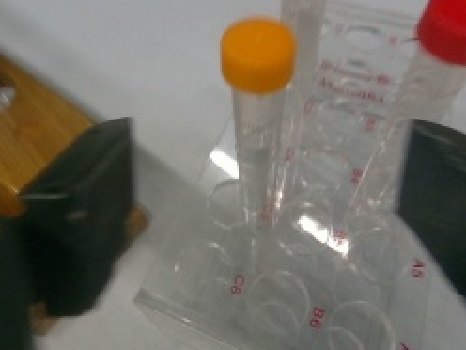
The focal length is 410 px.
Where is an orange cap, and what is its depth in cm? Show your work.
Position in the image: (258, 44)
Opposite edges: (258, 19), (258, 93)
Span in pixels = 93 - 19 = 74 px
Real span: about 2.1 cm
Distance from the camera = focal length * real span / span in pixels = 410 * 2.1 / 74 = 11.6 cm
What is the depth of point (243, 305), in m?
0.119
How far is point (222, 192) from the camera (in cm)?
14.2
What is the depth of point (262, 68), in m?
0.107
